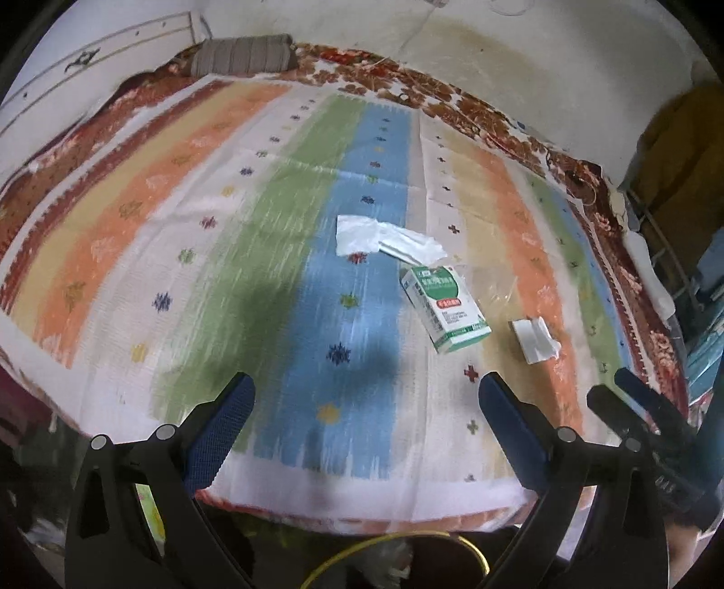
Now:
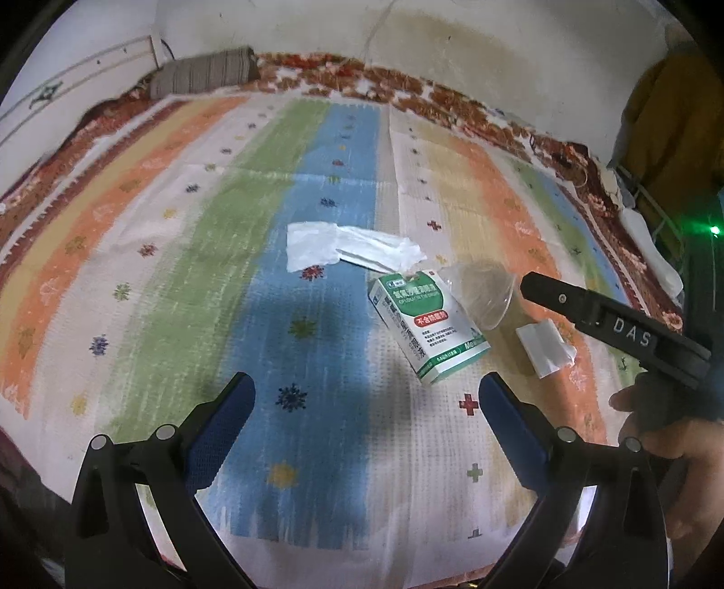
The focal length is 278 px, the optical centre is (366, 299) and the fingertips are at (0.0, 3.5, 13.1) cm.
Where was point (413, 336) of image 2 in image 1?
[434, 314]
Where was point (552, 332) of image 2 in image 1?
[542, 329]
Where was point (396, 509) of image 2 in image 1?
[412, 448]
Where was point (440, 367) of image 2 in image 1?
[453, 340]
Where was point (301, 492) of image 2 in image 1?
[341, 428]
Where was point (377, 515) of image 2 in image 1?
[398, 451]
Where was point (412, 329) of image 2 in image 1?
[435, 309]
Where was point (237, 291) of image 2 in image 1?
[296, 265]
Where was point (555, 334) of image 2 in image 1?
[544, 331]
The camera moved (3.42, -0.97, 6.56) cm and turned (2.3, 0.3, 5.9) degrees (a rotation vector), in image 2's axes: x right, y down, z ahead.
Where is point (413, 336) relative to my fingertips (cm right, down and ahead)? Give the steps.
In image 1: (434, 314)
Lens distortion: too large to triangulate
Depth: about 21.5 cm
Right of the camera = (x - centre x) * depth / focal length = (413 - 366) * 21.5 / 278 = 3.6 cm
Down from the camera = (y - centre y) * depth / focal length = (336 - 299) * 21.5 / 278 = 2.9 cm
From the fingertips = (right, down, depth) - fingertips = (3.6, 2.9, 21.5) - (0.0, 3.5, 13.1) = (3.6, -0.6, 8.4) cm
Would closing now pinch that exact spot? no
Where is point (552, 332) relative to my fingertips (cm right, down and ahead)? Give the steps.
In image 1: (542, 329)
Lens distortion: too large to triangulate
Depth: about 26.9 cm
Right of the camera: about 21.5 cm
Down from the camera: about 3.8 cm
From the fingertips = (right, down, depth) - fingertips = (21.5, 3.8, 26.9) - (0.0, 3.5, 13.1) = (21.5, 0.3, 13.8) cm
Would closing now pinch that exact spot? no
